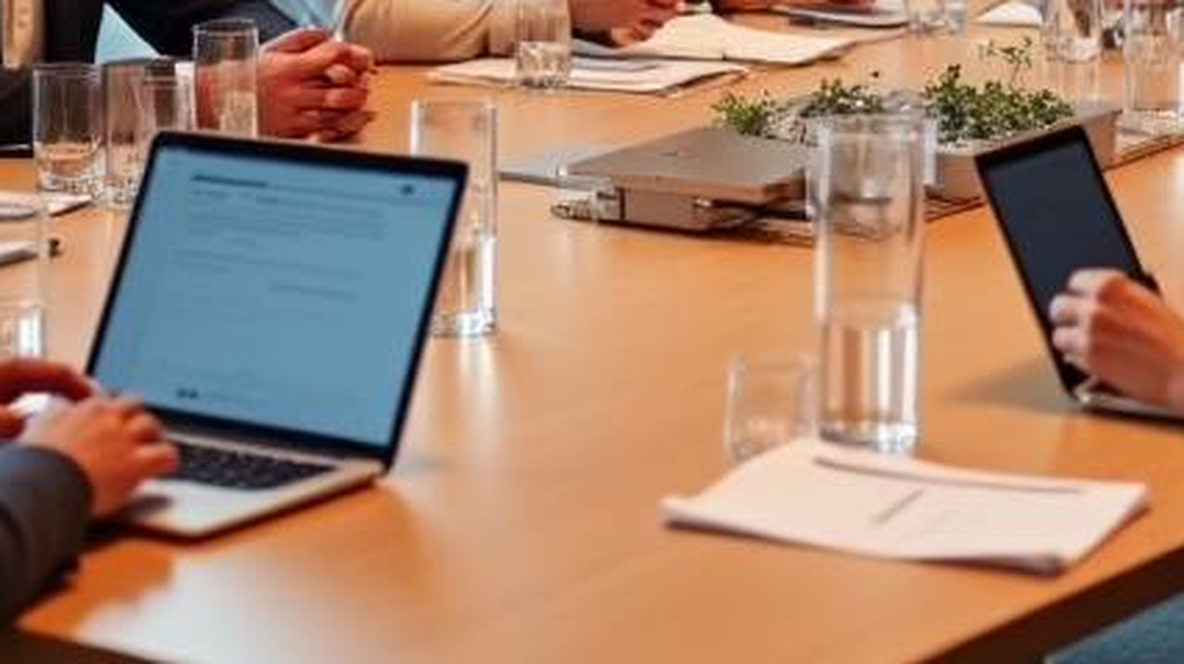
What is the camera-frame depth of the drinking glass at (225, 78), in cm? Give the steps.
Opposite edges: (226, 19), (225, 135)
Real size parallel to the image plane ≈ 11.7 cm
Size in the image = √((226 − 225)² + (135 − 19)²) = 116 px
Focal length ≈ 3230 px
Distance from the camera = focal length × real size / size in the image = 3230 × 11.7 / 116 = 325.8 cm
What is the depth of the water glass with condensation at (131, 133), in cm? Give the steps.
Opposite edges: (127, 59), (127, 207)
Real size parallel to the image plane ≈ 14.8 cm
Size in the image = 207 − 59 = 148 px
Distance from the camera = focal length × real size / size in the image = 3230 × 14.8 / 148 = 323.0 cm
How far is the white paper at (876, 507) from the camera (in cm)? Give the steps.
Opposite edges: (670, 497), (1089, 553)
Real size parallel to the image plane ≈ 29.0 cm
Size in the image = √((1089 − 670)² + (553 − 497)²) = 423 px
Distance from the camera = focal length × real size / size in the image = 3230 × 29.0 / 423 = 221.4 cm
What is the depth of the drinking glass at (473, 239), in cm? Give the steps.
Opposite edges: (452, 98), (452, 335)
Real size parallel to the image plane ≈ 20.6 cm
Size in the image = 335 − 98 = 237 px
Distance from the camera = focal length × real size / size in the image = 3230 × 20.6 / 237 = 280.8 cm
